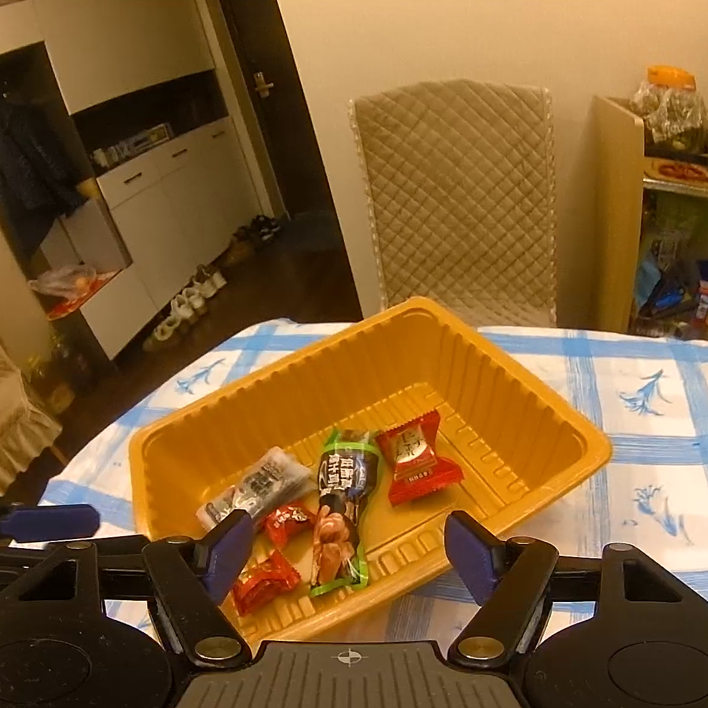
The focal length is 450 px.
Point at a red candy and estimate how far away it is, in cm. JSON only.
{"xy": [288, 520], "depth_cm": 29.0}
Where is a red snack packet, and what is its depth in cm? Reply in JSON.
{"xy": [408, 447], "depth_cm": 30.0}
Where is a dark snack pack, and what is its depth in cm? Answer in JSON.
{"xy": [351, 457], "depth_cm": 31.6}
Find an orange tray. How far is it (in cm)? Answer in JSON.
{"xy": [521, 447], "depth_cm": 28.7}
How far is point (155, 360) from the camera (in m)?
2.01
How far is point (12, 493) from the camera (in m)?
1.37
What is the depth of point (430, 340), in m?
0.36
